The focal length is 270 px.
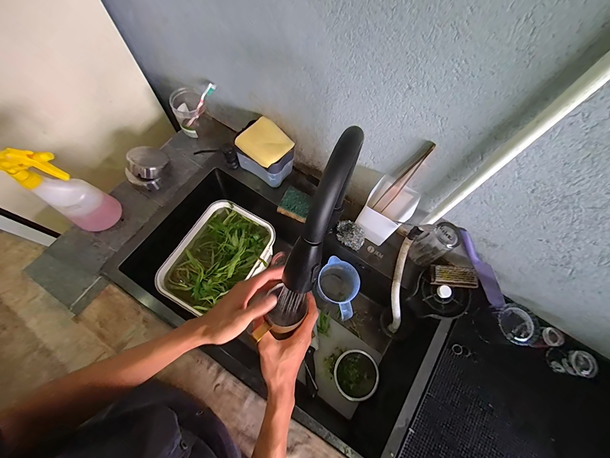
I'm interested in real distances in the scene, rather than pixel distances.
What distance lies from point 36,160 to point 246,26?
42.4cm

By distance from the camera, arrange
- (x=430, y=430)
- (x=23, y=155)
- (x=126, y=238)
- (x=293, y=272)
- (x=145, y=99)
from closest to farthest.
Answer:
(x=293, y=272) < (x=23, y=155) < (x=430, y=430) < (x=126, y=238) < (x=145, y=99)

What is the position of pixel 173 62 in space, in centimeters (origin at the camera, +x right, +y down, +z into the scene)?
(-34.4, -43.5, 70.5)

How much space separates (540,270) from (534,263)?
2.0 cm

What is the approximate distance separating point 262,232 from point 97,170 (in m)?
0.537

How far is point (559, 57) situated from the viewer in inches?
11.09

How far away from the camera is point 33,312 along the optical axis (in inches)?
55.00

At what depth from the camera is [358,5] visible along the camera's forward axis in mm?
351

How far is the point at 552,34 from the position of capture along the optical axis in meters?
0.272

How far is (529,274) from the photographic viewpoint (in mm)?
558

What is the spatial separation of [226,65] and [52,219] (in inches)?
24.52

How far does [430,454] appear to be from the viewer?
0.540 m

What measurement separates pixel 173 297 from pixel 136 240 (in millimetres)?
170

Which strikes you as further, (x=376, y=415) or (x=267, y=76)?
(x=376, y=415)

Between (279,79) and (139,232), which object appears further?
(139,232)

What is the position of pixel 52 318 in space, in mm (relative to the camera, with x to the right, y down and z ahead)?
(-1301, 459, 1389)

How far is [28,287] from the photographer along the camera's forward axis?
54.43 inches

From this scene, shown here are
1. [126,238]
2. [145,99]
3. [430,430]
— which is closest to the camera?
[430,430]

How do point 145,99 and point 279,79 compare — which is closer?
point 279,79

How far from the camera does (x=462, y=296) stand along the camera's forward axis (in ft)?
2.088

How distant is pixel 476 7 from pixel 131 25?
0.805 metres

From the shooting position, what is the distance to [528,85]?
0.315m

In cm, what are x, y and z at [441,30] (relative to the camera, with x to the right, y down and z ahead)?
(16.3, -23.7, 32.2)
